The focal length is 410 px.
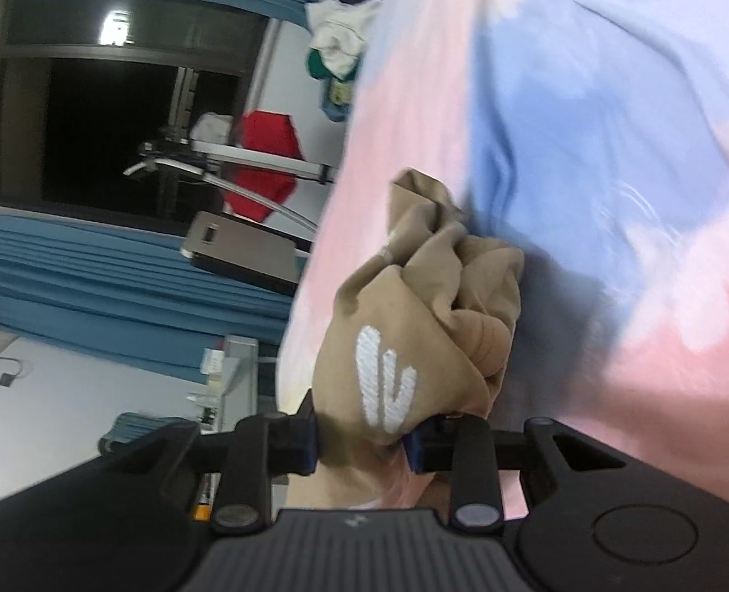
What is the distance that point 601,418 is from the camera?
5.71 inches

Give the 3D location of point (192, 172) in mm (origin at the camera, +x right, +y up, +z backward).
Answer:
(-530, 385, -1155)

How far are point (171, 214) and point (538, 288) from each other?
2255mm

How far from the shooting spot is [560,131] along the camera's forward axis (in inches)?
7.78

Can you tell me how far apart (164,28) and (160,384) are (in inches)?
69.72

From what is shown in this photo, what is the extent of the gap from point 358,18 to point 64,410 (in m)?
2.06

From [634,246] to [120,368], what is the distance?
7.704 ft

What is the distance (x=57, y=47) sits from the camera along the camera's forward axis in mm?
1213

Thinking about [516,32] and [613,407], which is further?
[516,32]

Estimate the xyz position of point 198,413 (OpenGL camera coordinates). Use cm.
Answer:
(-83.1, -59.1, -189.0)

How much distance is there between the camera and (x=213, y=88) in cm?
185.3

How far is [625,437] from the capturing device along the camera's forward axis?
131 millimetres

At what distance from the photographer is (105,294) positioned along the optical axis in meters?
1.76

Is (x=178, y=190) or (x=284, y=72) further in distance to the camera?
(x=178, y=190)

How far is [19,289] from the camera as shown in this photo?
163.0 cm

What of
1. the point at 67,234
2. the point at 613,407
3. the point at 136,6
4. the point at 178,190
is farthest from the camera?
the point at 178,190

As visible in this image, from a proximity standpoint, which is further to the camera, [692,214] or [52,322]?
[52,322]

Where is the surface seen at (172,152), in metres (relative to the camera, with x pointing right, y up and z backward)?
(-0.558, 0.421, -1.054)

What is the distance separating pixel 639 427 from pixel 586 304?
62mm

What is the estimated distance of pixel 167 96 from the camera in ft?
5.34

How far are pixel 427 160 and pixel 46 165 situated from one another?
2169 millimetres

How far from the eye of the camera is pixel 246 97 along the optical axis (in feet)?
5.04

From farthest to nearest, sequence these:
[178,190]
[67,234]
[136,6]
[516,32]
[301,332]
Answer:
1. [178,190]
2. [67,234]
3. [136,6]
4. [301,332]
5. [516,32]
